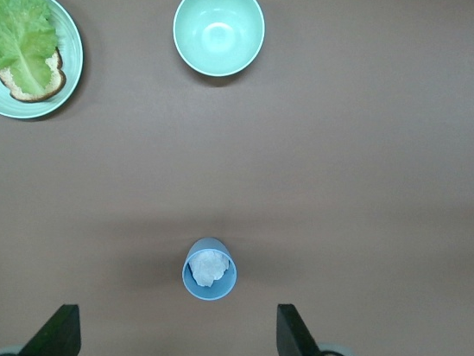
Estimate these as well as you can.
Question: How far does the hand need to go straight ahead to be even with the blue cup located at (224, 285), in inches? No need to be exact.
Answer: 14

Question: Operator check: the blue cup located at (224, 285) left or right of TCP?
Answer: right

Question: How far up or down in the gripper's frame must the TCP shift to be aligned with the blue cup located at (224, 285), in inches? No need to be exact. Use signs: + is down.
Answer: 5

